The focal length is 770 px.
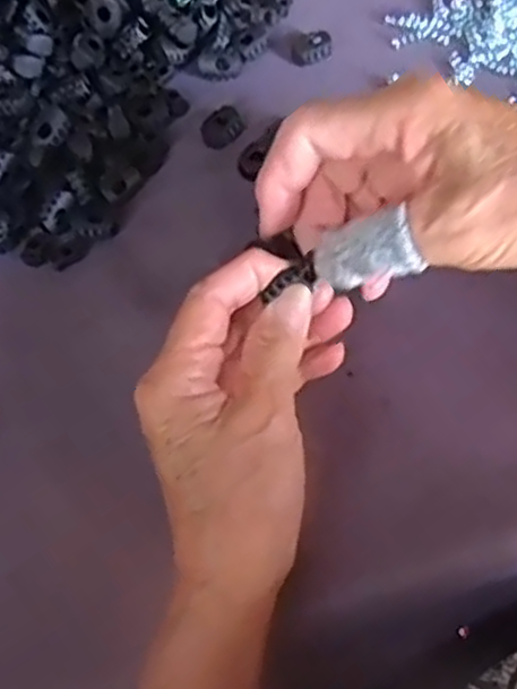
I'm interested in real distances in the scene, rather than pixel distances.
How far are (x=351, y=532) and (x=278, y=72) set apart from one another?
24.5cm

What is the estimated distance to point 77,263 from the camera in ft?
1.252

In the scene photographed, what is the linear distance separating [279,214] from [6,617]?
21.3 centimetres

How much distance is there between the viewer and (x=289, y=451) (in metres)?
0.280

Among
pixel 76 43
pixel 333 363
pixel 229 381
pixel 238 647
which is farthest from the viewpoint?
pixel 76 43

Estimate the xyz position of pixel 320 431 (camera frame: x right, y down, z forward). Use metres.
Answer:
(0.029, 0.040, 0.347)

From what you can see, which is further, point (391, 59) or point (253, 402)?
point (391, 59)

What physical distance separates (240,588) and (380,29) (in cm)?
31.8

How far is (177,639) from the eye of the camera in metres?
0.267

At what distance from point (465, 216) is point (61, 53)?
0.249 meters

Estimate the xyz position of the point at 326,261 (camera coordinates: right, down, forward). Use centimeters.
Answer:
(2.6, -3.1, 29.7)

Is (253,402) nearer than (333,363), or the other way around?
(253,402)

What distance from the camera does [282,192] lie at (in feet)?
0.981

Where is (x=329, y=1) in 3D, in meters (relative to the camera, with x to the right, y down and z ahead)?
(0.041, -0.190, 0.441)

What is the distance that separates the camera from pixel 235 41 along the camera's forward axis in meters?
0.423

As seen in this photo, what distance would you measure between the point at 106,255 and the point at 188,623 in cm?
19.0

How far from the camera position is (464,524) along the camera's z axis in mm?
345

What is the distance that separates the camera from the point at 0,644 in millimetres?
341

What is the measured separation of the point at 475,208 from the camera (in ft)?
0.855

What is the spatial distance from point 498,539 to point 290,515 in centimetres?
12.5

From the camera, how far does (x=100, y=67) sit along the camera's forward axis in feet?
1.365

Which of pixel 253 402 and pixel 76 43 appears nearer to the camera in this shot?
pixel 253 402

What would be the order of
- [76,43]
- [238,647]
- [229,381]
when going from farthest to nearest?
[76,43], [229,381], [238,647]
